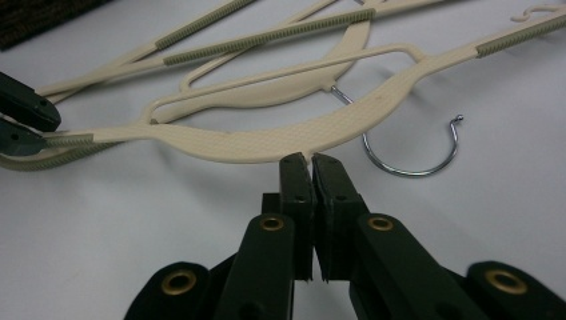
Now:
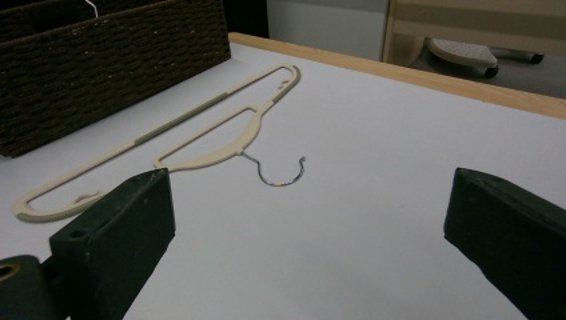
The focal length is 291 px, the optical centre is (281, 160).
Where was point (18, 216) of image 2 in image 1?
out of view
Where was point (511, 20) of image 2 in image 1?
out of view
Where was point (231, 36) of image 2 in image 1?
out of view
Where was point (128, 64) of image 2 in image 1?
out of view
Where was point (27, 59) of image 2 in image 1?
out of view
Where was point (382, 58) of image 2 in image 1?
out of view
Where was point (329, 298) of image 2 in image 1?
out of view
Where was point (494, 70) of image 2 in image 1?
out of view
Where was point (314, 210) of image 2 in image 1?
[481, 256]
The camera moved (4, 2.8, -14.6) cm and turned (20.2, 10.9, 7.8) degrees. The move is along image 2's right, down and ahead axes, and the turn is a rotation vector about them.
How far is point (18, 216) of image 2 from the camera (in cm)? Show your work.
Same point in image 1: out of view, so can't triangulate
Depth by eye ≈ 28.4 cm
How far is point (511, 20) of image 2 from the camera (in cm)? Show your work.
Same point in image 1: out of view, so can't triangulate
Depth by eye ≈ 110.5 cm
